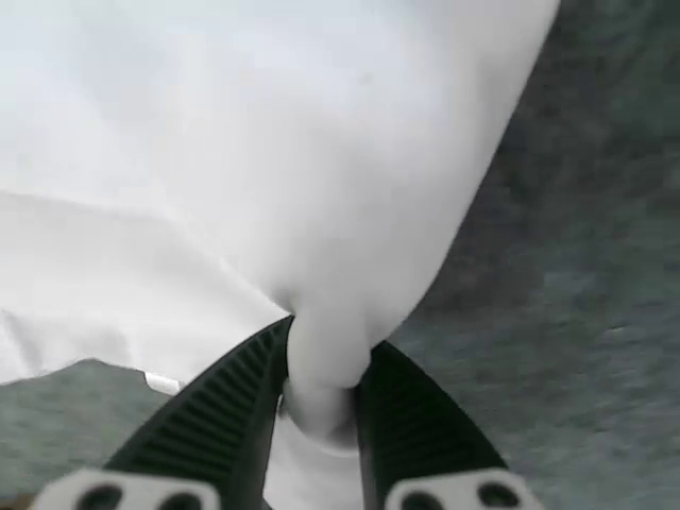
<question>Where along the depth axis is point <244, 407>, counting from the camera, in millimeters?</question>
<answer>Approximately 96 millimeters.</answer>
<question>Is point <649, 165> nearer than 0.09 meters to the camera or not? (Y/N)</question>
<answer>N.</answer>
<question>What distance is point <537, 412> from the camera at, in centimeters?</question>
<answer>Approximately 18.6 centimeters.</answer>
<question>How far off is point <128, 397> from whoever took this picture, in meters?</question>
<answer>Approximately 0.200 meters.</answer>
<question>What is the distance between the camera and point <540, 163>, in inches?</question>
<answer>Approximately 5.2 inches.</answer>
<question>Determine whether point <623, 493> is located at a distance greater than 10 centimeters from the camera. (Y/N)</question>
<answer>Y.</answer>
